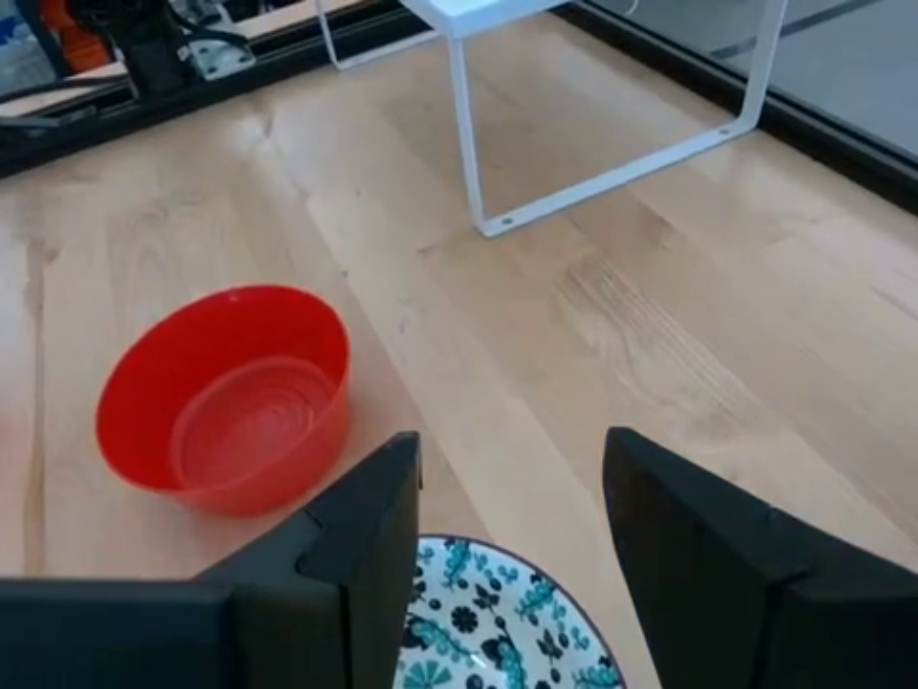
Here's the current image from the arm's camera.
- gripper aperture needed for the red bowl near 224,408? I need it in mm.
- ~114 mm
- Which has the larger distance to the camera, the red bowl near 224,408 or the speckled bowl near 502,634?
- the red bowl
